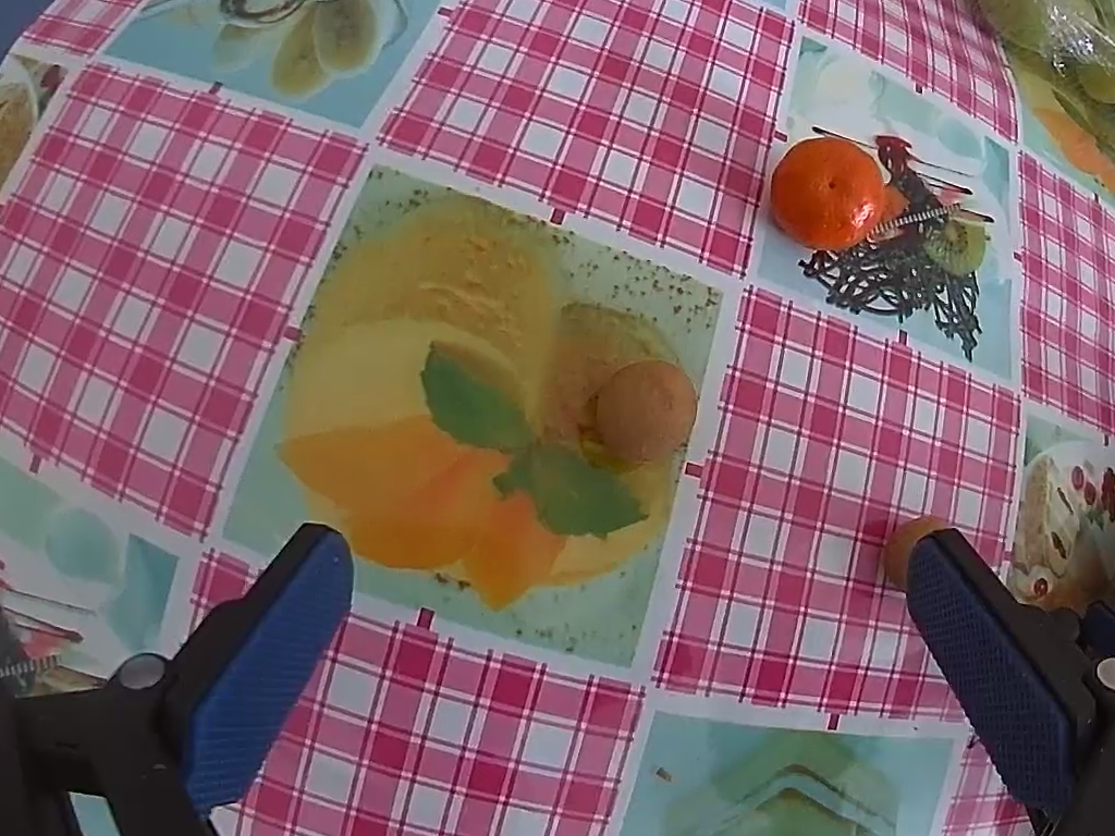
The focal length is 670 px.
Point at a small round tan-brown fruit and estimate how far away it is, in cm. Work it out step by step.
Pixel: (645, 409)
Opposite edges: (645, 360), (645, 462)
Span in the image = 462 - 360 = 102 px
Actual span ≈ 2.6 cm
Distance = focal length · actual span / span in the image = 670 · 2.6 / 102 = 17.1 cm
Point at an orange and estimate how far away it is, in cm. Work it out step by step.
Pixel: (826, 188)
Opposite edges: (786, 152), (867, 233)
Span in the image = √((867 - 786)² + (233 - 152)²) = 115 px
Actual span ≈ 3.6 cm
Distance = focal length · actual span / span in the image = 670 · 3.6 / 115 = 21.0 cm
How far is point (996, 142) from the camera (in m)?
0.269
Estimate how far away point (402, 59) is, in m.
0.202
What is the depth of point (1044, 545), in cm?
21.3
